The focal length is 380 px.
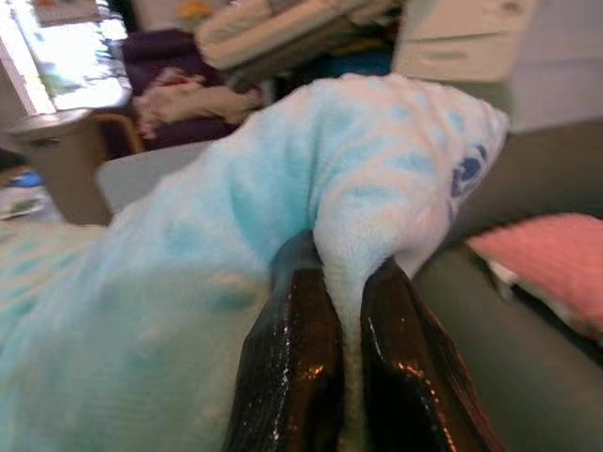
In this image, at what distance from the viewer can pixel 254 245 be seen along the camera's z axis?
3.98 inches

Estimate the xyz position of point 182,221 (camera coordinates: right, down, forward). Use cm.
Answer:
(-3.2, 0.0, 10.3)

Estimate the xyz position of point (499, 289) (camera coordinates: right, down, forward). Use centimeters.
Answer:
(32.0, 10.9, 61.5)

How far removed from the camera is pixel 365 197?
0.085m

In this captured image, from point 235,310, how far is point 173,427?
0.027 meters

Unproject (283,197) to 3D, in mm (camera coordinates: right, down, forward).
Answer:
(-5, -7, 106)

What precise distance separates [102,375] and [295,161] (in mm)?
72

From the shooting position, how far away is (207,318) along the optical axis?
0.289ft

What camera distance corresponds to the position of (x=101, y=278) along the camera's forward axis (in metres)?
0.103

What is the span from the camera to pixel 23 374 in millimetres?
98

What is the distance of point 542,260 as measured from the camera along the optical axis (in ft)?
1.847

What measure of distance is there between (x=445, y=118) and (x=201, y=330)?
0.110 metres

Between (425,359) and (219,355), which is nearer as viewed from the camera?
(425,359)

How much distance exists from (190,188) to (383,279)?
0.068 meters

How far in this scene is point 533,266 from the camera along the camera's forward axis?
56.5 cm

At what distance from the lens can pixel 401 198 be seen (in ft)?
0.280

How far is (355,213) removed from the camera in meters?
0.080

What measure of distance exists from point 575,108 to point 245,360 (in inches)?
41.38

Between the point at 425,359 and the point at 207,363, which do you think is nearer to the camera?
the point at 425,359

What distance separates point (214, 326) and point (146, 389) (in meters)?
0.019

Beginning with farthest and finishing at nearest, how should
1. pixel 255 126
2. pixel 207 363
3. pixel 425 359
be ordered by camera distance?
pixel 255 126 → pixel 207 363 → pixel 425 359

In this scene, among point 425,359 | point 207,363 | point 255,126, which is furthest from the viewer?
point 255,126

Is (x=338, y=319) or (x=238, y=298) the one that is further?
(x=238, y=298)
